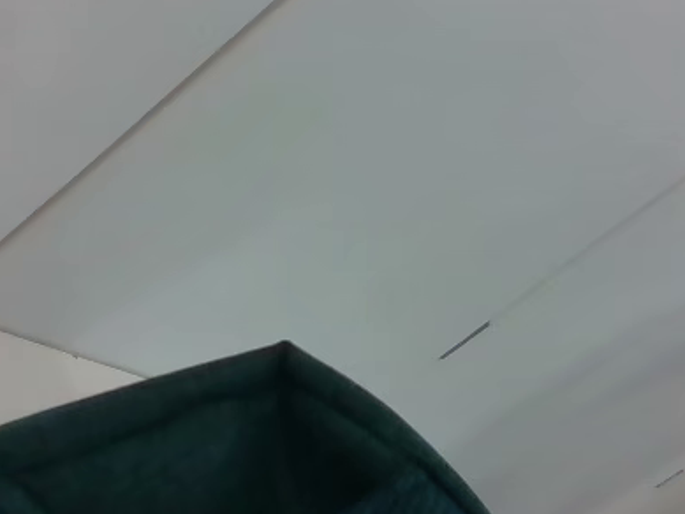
Estimate depth: pixel (624, 365). I need it in inches. A rough figure will do. Format: JSON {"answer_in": 37}
Estimate depth: pixel (592, 483). I need it in inches. A rough figure will do. Format: JSON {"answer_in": 48}
Estimate depth: pixel (430, 238). I need it in inches. A rough figure will do. Format: JSON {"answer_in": 24}
Estimate depth: pixel (552, 465). I need it in inches. A rough figure will do. Format: JSON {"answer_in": 43}
Estimate depth: pixel (405, 286). I need it in inches. A rough figure will do. Format: JSON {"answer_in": 25}
Estimate depth: pixel (212, 229). I need it in inches. A rough figure will do. Format: JSON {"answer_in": 20}
What's the range from the camera to pixel (73, 395)? I need it in inches. A rough figure will do. Format: JSON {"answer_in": 21}
